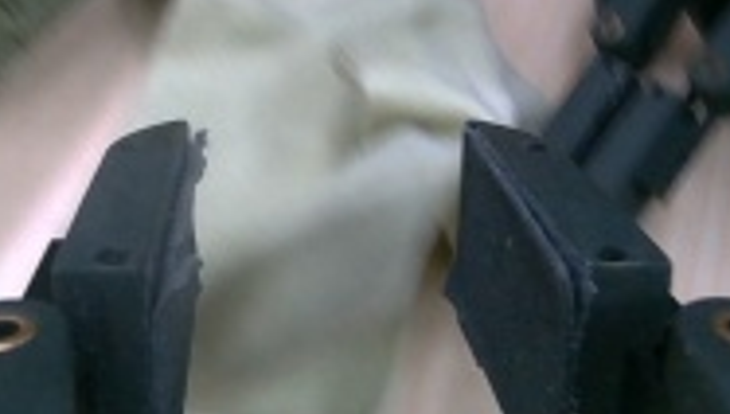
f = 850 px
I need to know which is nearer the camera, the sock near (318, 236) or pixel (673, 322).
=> Pixel (673, 322)
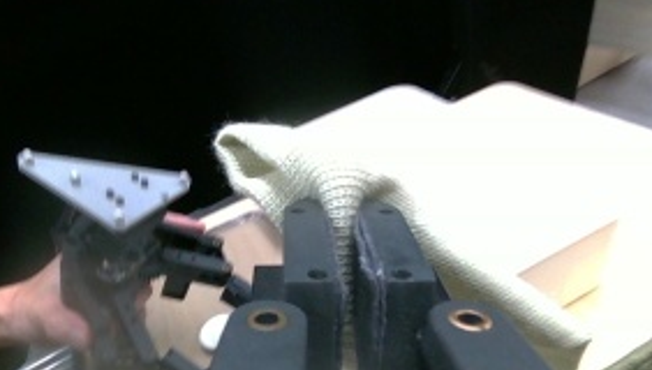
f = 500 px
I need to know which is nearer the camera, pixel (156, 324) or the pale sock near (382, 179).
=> The pale sock near (382, 179)
